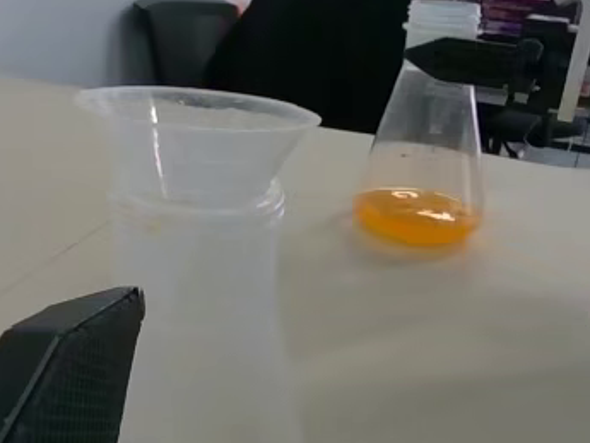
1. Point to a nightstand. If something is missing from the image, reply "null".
null
